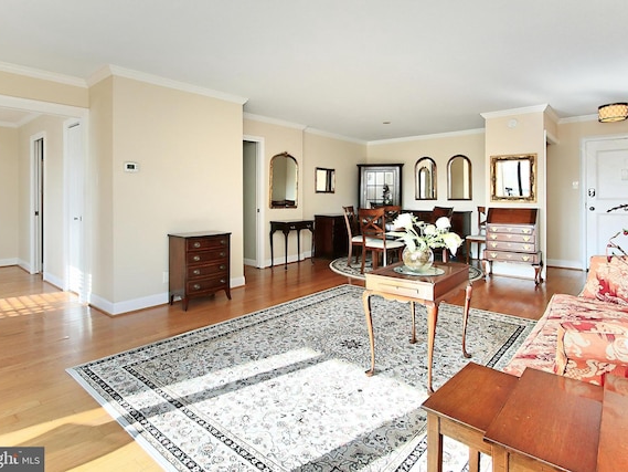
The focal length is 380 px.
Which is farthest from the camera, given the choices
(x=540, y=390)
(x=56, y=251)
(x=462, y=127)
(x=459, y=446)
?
(x=462, y=127)

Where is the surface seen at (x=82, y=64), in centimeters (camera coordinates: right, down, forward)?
(-222, -164, 367)

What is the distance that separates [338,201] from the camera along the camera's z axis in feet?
25.7

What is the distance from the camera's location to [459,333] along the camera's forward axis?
320cm

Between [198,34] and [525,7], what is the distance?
2.41 metres

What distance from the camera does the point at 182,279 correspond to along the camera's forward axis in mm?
4035

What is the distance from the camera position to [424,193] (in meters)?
7.70

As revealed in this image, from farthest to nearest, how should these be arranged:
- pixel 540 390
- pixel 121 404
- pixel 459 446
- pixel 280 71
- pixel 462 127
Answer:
1. pixel 462 127
2. pixel 280 71
3. pixel 121 404
4. pixel 459 446
5. pixel 540 390

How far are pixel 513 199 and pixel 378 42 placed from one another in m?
3.53

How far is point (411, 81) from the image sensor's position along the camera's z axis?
417cm

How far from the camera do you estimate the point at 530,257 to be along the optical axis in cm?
506

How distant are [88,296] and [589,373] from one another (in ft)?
15.0

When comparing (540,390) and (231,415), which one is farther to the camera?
(231,415)

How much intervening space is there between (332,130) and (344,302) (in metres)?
4.09

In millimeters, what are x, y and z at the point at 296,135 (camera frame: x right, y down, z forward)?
(-309, -1775, 6695)

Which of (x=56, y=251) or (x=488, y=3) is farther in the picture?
(x=56, y=251)

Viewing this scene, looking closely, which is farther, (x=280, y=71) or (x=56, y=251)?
(x=56, y=251)

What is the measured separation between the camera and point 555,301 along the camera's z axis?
2.61m

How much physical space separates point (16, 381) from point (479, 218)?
21.0ft

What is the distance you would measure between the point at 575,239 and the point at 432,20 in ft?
16.5

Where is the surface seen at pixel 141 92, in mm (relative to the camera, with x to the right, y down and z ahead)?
(-1785, -1489, 3963)

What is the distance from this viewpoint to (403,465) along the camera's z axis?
1.60 m

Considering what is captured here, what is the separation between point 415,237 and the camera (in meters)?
2.51
